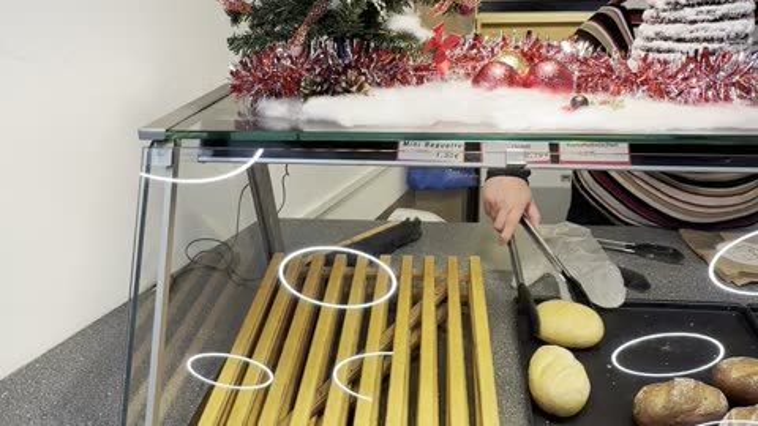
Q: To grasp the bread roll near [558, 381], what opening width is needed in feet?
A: 0.3
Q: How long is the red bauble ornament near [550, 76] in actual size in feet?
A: 0.2
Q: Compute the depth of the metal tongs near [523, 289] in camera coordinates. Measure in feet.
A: 5.1
